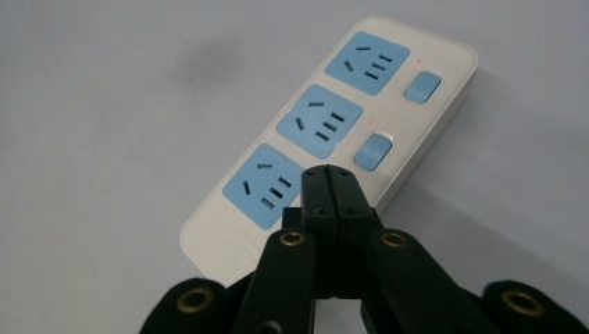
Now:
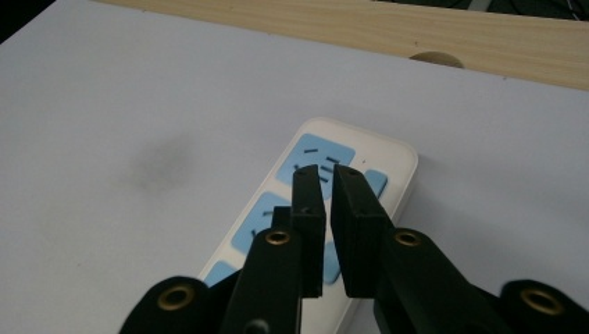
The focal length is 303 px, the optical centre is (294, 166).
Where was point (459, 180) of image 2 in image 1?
[517, 96]
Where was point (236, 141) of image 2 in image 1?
[284, 44]
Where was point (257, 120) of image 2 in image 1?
[307, 24]
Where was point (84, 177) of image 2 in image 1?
[133, 71]
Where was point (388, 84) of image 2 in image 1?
out of view
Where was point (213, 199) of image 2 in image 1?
[256, 98]
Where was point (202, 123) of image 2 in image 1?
[249, 25]
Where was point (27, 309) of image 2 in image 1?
[88, 178]
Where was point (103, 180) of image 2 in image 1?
[152, 74]
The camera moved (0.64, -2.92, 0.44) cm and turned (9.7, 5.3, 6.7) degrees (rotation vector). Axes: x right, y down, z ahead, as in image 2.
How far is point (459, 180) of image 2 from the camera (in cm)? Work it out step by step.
In image 1: (517, 96)
Lens distortion: small
With the camera's turn undone = (517, 96) rotated by (-9.7, -5.3, -6.7) degrees = (465, 129)
Parallax in y = 129 - 180 = -51 px
Pixels from centre = 129 - 166 = -37 px
Depth = (focal length × move down - pixels from centre × move ahead) / parallax = (303 × (-2.92) - (-37) × 0.44) / (-51) = (-884.76 - (-16.28)) / (-51) = -868.48 / (-51) = 17.0 cm
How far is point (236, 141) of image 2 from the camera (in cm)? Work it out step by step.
In image 1: (284, 44)
Lens distortion: small
With the camera's turn undone = (284, 44) rotated by (-9.7, -5.3, -6.7) degrees = (246, 103)
Parallax in y = 103 - 141 = -38 px
Pixels from centre = 103 - 166 = -63 px
Depth = (focal length × move down - pixels from centre × move ahead) / parallax = (303 × (-2.92) - (-63) × 0.44) / (-38) = (-884.76 - (-27.72)) / (-38) = -857.04 / (-38) = 22.6 cm
